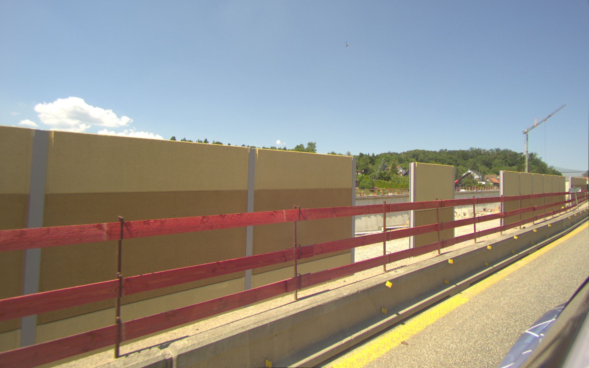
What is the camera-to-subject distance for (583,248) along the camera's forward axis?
714 centimetres

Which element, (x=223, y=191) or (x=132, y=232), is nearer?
(x=132, y=232)

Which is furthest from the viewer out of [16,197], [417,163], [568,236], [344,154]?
[417,163]

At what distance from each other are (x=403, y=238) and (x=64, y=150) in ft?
111

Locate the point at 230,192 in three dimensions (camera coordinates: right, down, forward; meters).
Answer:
(-1.74, 0.34, 8.82)

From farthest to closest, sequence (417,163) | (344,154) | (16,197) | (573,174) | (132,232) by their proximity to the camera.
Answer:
(573,174), (417,163), (344,154), (132,232), (16,197)

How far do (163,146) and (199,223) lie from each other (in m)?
2.14

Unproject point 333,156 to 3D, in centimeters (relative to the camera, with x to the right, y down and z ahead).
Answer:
(166, -87, 1169)

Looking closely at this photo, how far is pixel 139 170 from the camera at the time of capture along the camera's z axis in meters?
7.25

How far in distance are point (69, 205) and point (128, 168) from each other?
4.44ft

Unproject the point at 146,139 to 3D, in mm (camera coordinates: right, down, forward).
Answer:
(-3484, -966, 7359)

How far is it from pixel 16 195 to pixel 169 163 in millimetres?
2962

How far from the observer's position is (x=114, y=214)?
6.87 meters

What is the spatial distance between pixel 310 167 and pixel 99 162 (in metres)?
6.47

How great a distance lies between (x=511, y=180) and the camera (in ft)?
86.3

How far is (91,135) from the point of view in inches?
261

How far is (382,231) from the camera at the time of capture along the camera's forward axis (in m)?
39.2

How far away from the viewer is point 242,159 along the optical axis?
29.9 ft

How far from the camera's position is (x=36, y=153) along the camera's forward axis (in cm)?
604

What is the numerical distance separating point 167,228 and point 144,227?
1.76ft

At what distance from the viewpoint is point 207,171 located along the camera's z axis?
836 cm

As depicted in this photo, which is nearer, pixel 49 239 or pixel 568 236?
pixel 49 239

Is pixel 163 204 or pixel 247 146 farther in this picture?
pixel 247 146
